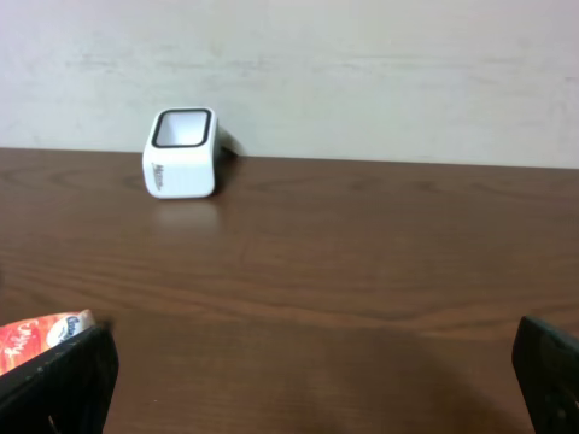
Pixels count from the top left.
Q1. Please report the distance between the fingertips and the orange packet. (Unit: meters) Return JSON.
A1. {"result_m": 0.275}

